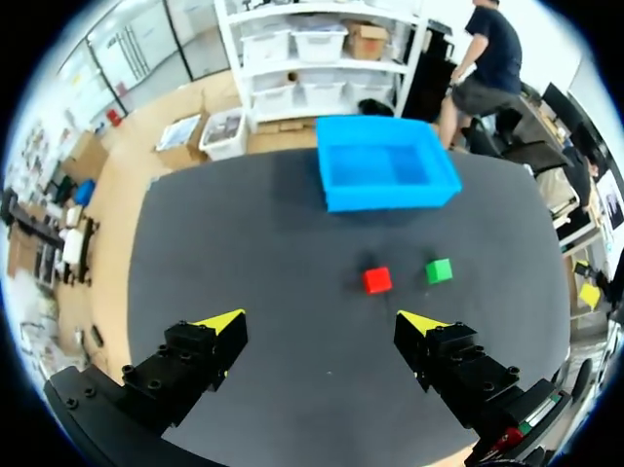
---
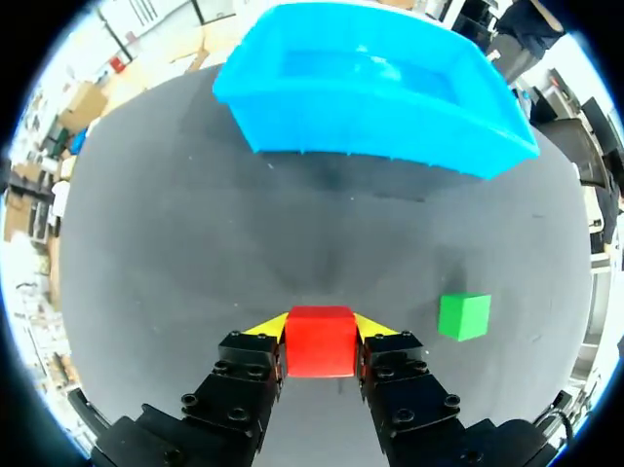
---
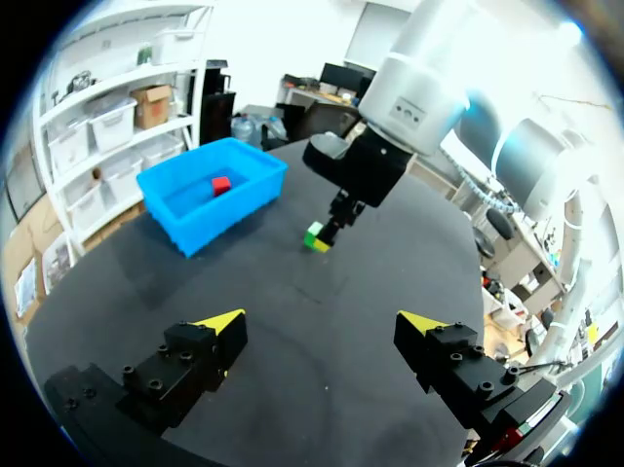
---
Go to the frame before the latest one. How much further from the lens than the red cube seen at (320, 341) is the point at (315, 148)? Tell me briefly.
by 5.4 cm
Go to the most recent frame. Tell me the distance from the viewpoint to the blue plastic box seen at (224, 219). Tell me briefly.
Roughly 27.9 cm.
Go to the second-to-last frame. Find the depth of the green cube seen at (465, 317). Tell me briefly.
Depth: 10.4 cm.
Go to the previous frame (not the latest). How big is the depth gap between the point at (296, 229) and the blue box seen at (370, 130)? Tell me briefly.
Roughly 2.2 cm farther from the camera.
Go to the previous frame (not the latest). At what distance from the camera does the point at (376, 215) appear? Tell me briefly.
The camera is 14.0 cm from the point at (376, 215).
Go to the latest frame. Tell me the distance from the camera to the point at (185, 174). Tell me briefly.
I'd say 31.9 cm.
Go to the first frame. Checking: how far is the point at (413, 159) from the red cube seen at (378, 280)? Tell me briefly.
Looks like 27.2 cm.
